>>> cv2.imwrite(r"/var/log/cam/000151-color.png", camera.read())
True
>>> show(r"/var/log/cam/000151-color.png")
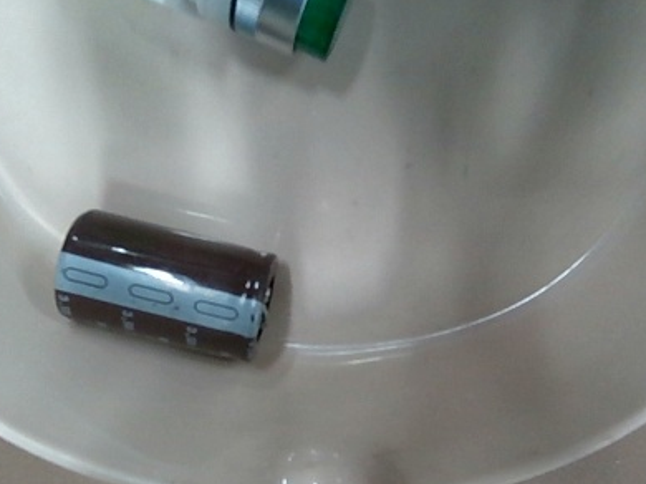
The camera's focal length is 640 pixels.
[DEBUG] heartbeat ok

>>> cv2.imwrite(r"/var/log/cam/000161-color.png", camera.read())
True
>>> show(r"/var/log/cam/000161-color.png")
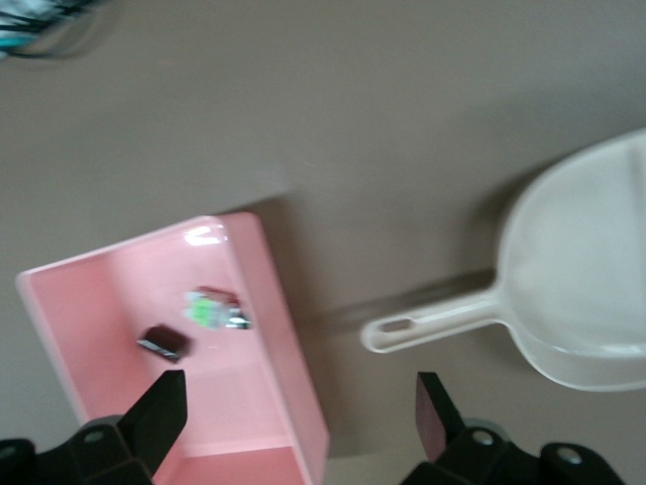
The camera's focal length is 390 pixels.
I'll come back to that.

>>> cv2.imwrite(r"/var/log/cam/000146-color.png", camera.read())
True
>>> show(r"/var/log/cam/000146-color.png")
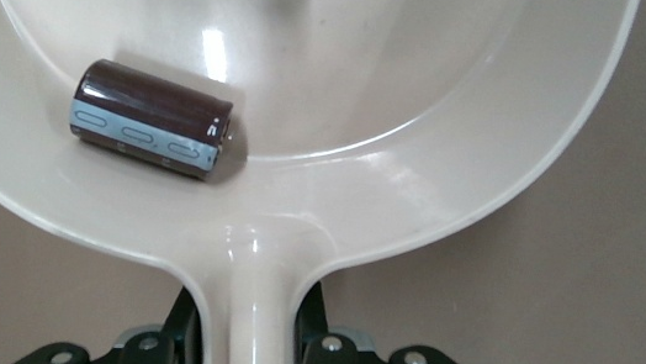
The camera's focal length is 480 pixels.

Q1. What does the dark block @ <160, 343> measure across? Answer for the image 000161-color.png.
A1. 35 millimetres

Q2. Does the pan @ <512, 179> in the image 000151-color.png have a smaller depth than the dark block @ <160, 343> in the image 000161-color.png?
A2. yes

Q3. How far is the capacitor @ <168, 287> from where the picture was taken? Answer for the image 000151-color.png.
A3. 178 millimetres

